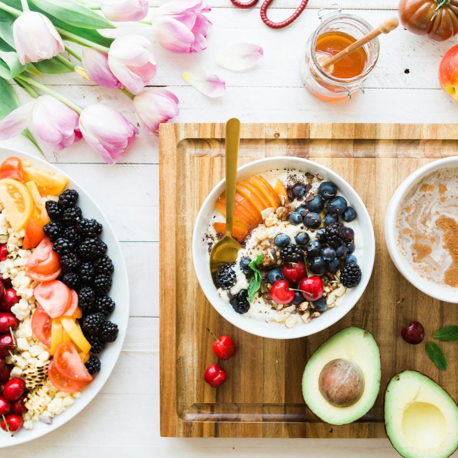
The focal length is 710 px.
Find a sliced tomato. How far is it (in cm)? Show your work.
Location: (41, 325)
Opposite edges: (38, 306), (48, 347)
Size in the image = sqrt((48 - 38)**2 + (347 - 306)**2) = 42 px
Physical size ~ 4.3 cm
Depth = focal length * physical size / size in the image = 710 * 4.3 / 42 = 72.7 cm
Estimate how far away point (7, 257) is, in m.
0.715
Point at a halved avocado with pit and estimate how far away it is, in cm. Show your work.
Location: (343, 377)
Opposite edges: (325, 422), (362, 329)
Size in the image = sqrt((362 - 325)**2 + (422 - 329)**2) = 100 px
Physical size ~ 9.1 cm
Depth = focal length * physical size / size in the image = 710 * 9.1 / 100 = 64.6 cm
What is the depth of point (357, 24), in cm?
70.7
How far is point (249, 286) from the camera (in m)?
0.636
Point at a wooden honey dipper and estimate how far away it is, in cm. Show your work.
Location: (356, 45)
Opposite edges: (321, 66), (398, 20)
Size in the image = sqrt((398 - 321)**2 + (66 - 20)**2) = 90 px
Physical size ~ 8.3 cm
Depth = focal length * physical size / size in the image = 710 * 8.3 / 90 = 65.5 cm
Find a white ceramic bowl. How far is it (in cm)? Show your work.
Location: (273, 326)
Opposite edges: (204, 292), (368, 213)
Size in the image = sqrt((368 - 204)**2 + (292 - 213)**2) = 182 px
Physical size ~ 16.5 cm
Depth = focal length * physical size / size in the image = 710 * 16.5 / 182 = 64.4 cm
